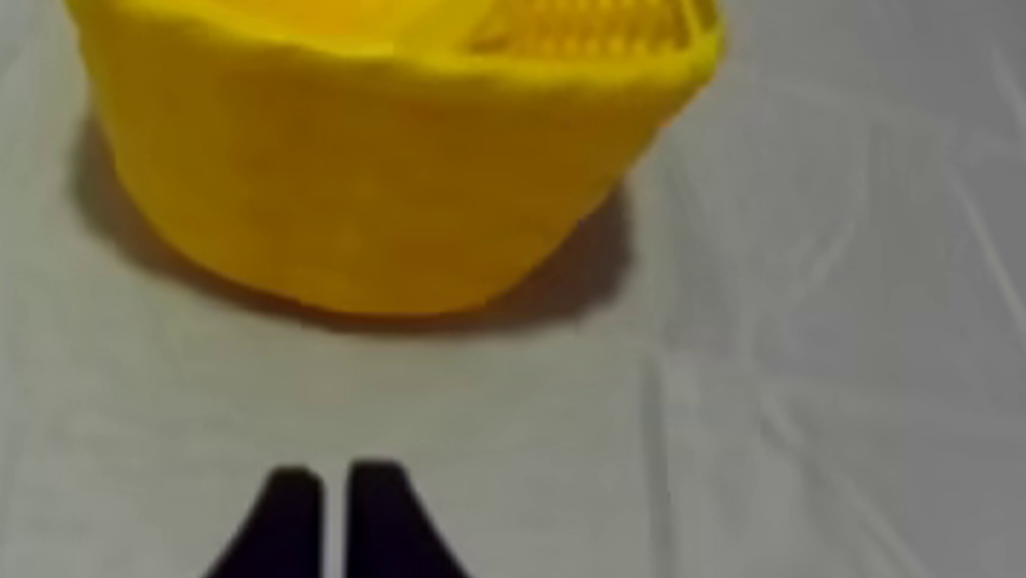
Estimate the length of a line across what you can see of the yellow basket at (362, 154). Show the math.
True span ≈ 16.6 cm
Opposite edges: (79, 33), (721, 33)
Apparent span = 721 - 79 = 642 px
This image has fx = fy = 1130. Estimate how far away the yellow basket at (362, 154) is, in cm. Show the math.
Depth = focal length * true span / apparent span = 1130 * 16.6 / 642 = 29.2 cm
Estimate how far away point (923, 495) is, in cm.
33.1
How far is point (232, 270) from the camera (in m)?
0.323
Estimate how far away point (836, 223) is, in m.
0.410
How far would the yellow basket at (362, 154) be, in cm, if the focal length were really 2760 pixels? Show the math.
Depth = focal length * true span / apparent span = 2760 * 16.6 / 642 = 71.4 cm
